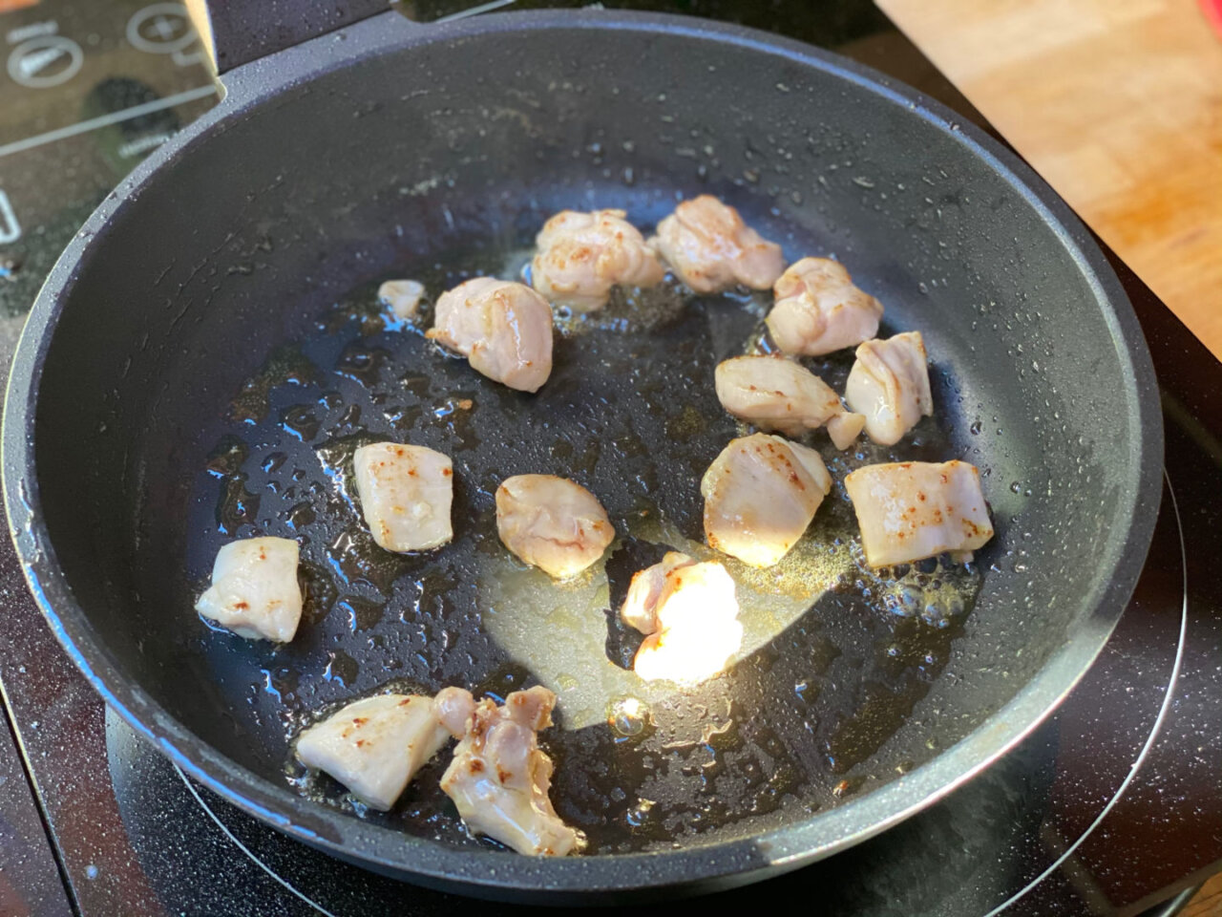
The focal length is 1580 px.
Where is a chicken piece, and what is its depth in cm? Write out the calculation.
Location: (506, 772)
Endpoints: (465, 691), (537, 855)
Size in the image = sqrt((537 - 465)**2 + (855 - 691)**2) = 179 px
True size ~ 4.3 cm
Distance = focal length * true size / size in the image = 1580 * 4.3 / 179 = 38.0 cm
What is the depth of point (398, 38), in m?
0.464
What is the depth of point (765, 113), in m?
0.489
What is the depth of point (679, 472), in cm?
45.0
